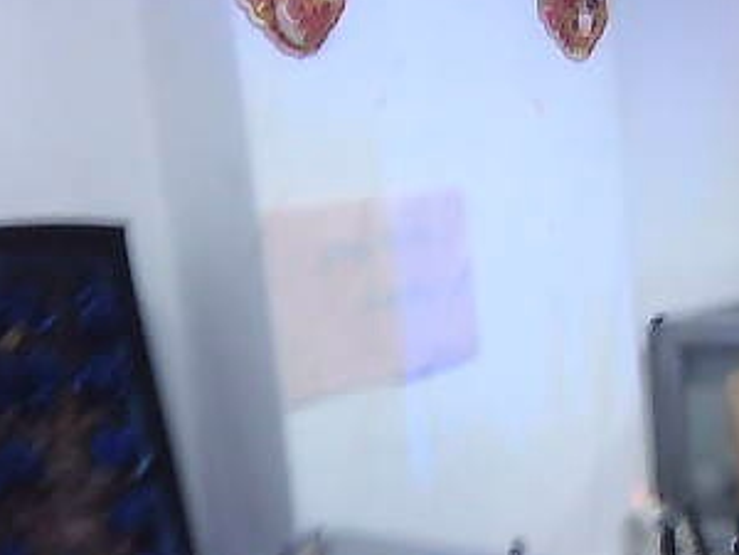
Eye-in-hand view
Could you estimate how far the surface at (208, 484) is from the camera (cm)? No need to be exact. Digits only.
132

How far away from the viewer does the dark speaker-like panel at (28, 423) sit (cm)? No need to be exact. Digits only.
111

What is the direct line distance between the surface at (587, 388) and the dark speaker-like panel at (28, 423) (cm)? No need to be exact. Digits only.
71

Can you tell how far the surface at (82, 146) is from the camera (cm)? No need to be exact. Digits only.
124

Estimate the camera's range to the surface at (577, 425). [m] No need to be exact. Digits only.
1.45

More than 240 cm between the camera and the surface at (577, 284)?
No

